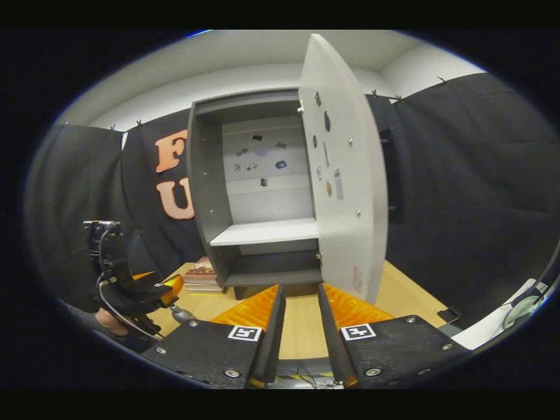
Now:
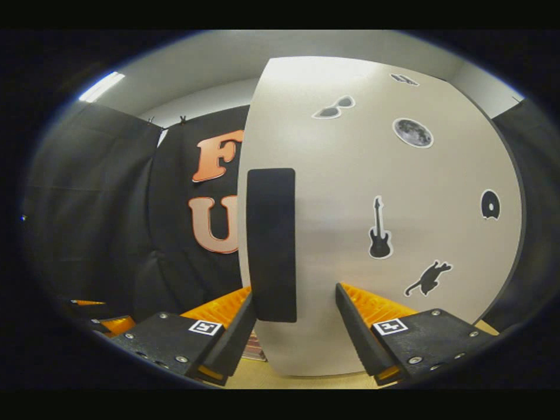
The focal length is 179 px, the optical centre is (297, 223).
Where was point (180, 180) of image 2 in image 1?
[146, 172]
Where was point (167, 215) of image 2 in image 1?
[142, 201]
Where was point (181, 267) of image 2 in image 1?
[159, 240]
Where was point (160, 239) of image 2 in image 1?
[139, 222]
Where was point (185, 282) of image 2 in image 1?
[164, 253]
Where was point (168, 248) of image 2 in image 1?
[146, 227]
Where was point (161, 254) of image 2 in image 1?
[142, 233]
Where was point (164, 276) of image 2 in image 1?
[147, 253]
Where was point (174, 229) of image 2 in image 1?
[148, 211]
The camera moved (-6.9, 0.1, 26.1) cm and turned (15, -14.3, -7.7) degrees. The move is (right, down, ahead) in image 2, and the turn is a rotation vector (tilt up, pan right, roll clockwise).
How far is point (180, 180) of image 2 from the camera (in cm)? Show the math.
Same point in image 1: (146, 172)
Lens distortion: too large to triangulate
Depth by eye ≈ 73.0 cm
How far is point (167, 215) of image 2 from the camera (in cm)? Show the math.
Same point in image 1: (142, 201)
Lens distortion: too large to triangulate
Depth by eye ≈ 69.6 cm
